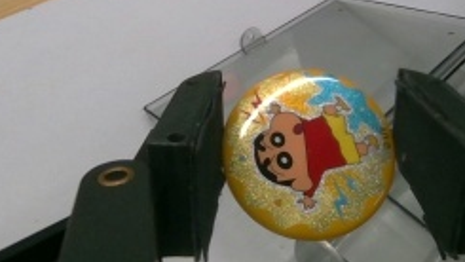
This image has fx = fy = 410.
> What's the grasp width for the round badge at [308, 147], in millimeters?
37
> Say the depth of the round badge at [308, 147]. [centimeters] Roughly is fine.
9
